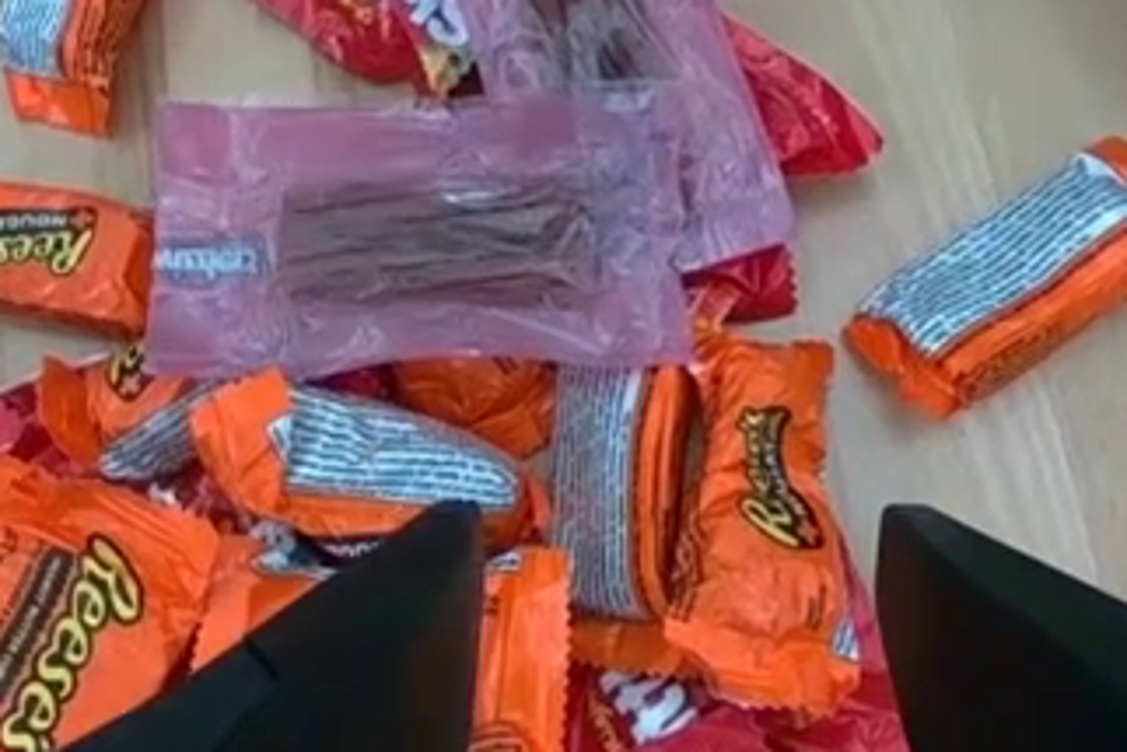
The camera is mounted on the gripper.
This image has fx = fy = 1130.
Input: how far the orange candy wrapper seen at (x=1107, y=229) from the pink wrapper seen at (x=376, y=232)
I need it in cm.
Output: About 14.9 centimeters.
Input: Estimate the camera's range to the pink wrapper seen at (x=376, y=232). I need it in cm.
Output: About 23.4 centimeters.
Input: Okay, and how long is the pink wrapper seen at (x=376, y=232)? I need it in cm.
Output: About 10.8 centimeters.
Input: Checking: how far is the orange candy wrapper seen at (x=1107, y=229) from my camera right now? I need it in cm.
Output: About 22.5 centimeters.
